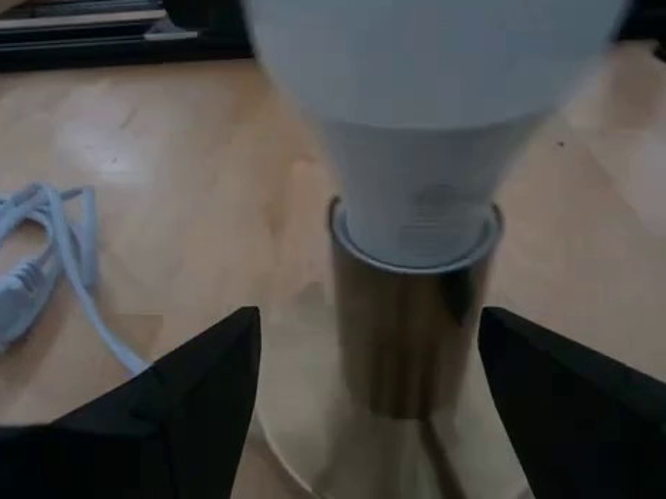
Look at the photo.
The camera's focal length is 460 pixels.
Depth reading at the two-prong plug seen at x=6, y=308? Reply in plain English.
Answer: I'd estimate 7.3 in.
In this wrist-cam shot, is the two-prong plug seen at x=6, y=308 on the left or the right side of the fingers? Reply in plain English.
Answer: The answer is left.
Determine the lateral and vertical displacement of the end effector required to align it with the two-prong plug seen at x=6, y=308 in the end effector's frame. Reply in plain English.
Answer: It's 5.5 in left and 1.3 in down in the gripper's frame.
